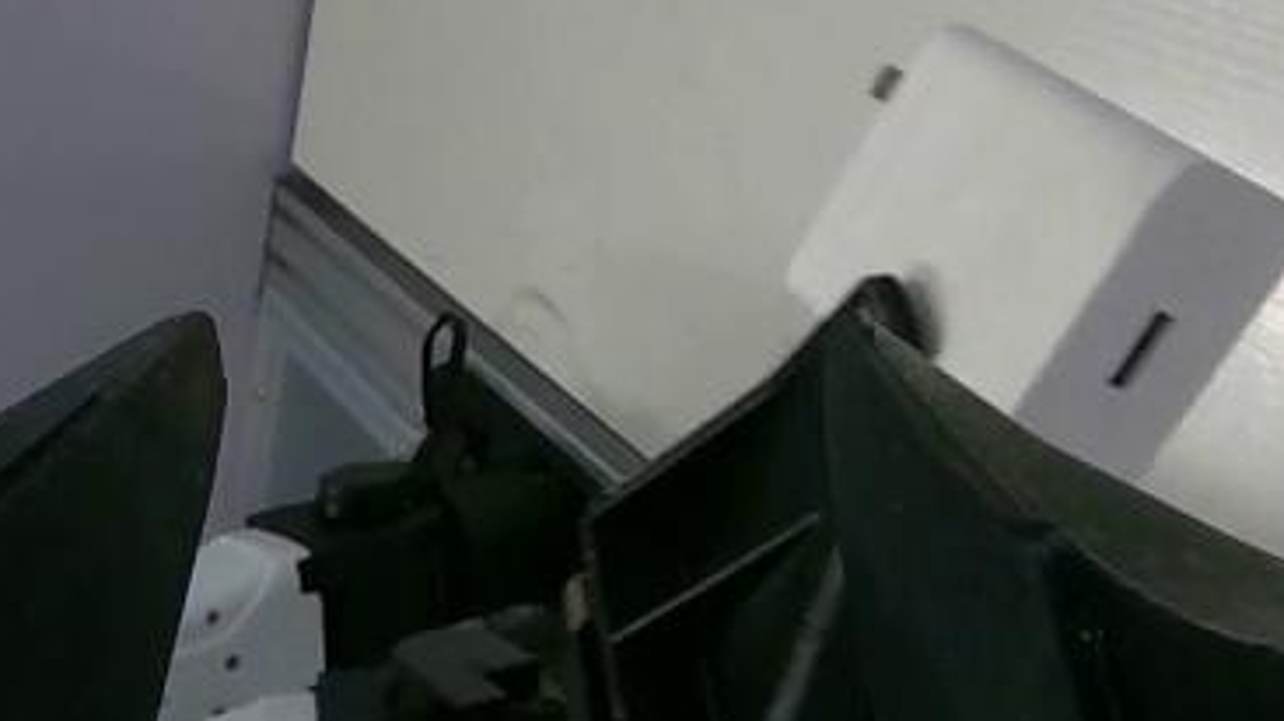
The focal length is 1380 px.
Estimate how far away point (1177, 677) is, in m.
0.06
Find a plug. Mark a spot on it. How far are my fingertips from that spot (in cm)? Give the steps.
Where the fingertips would meet: at (517, 346), depth ≈ 14.9 cm
Plug: at (1086, 260), depth ≈ 18.1 cm
Forward = object depth - fingertip depth = 18.1 - 14.9 = 3.2 cm
Right of the fingertips ≈ 7.4 cm
Down from the fingertips ≈ -0.7 cm
Distance = √(forward² + right² + down²) = √(3.2² + 7.4² + (-0.7)²) = 8.1 cm
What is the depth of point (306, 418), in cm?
82.4
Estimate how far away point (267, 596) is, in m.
0.50
